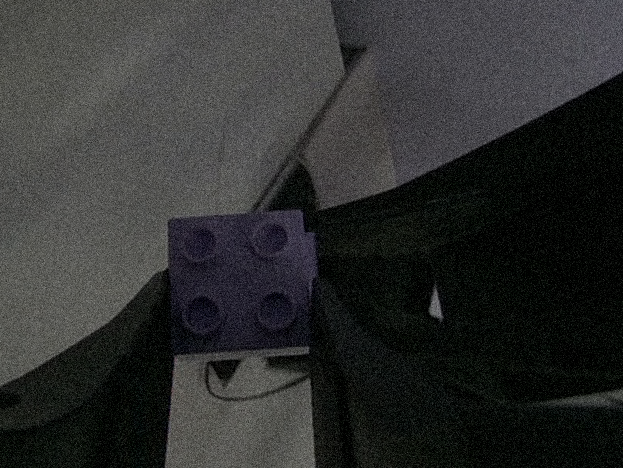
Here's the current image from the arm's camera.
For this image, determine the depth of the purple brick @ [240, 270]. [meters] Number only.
0.131

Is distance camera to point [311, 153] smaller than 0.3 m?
no

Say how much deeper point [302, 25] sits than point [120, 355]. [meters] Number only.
0.465

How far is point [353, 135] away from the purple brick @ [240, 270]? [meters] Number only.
0.567

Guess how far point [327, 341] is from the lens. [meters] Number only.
0.106

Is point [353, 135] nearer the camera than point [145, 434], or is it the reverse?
point [145, 434]

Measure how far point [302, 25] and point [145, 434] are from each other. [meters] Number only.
0.506

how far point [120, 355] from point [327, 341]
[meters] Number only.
0.035

